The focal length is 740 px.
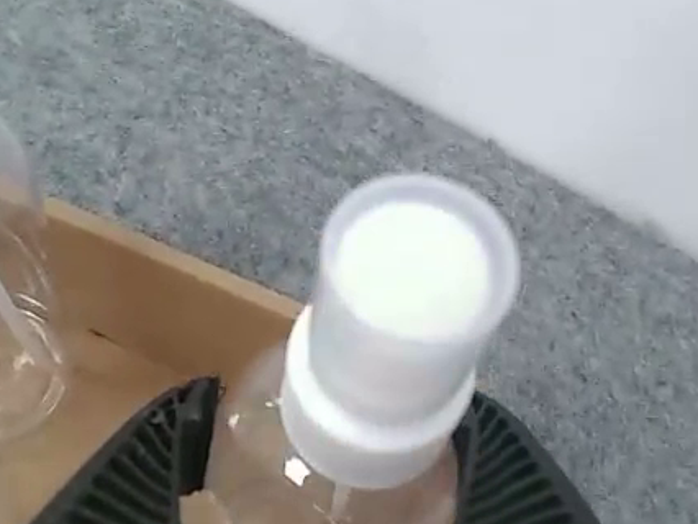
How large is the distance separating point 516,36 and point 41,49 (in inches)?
7.79

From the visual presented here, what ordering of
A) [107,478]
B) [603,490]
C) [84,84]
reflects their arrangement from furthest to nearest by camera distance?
[84,84]
[603,490]
[107,478]

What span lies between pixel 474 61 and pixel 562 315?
0.12 metres

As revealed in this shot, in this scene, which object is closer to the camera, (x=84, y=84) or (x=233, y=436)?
(x=233, y=436)

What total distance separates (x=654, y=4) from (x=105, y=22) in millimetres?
226

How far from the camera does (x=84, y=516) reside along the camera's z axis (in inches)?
3.63

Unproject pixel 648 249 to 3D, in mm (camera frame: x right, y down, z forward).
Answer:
(130, -5, 321)

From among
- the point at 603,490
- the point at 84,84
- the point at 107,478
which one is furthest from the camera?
the point at 84,84

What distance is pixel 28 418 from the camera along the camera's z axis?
0.22m

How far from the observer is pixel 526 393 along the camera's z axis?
10.41 inches

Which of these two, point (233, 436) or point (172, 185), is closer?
point (233, 436)

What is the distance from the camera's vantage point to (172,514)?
9.9 centimetres

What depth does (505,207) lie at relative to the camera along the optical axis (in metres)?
0.31

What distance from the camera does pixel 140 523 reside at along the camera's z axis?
9.5 cm

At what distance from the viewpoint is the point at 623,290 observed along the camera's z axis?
0.996 feet

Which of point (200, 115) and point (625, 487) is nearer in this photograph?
point (625, 487)

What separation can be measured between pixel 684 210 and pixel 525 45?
106 mm

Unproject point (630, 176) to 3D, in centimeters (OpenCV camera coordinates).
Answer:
(12.8, -3.9, 33.7)

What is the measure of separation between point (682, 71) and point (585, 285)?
0.308 feet

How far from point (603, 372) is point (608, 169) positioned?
10.5cm

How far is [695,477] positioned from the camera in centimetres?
26.5

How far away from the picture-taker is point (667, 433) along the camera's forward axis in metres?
0.27

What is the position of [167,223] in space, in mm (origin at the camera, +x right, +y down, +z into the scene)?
(-67, -14, 273)
